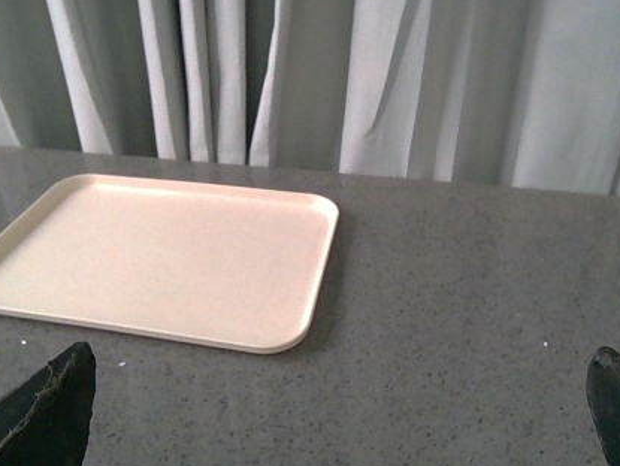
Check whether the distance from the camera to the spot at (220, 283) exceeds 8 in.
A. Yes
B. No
A
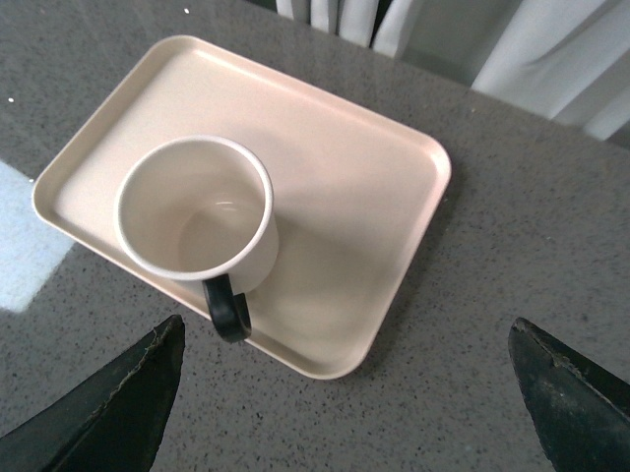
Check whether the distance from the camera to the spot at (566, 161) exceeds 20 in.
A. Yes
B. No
B
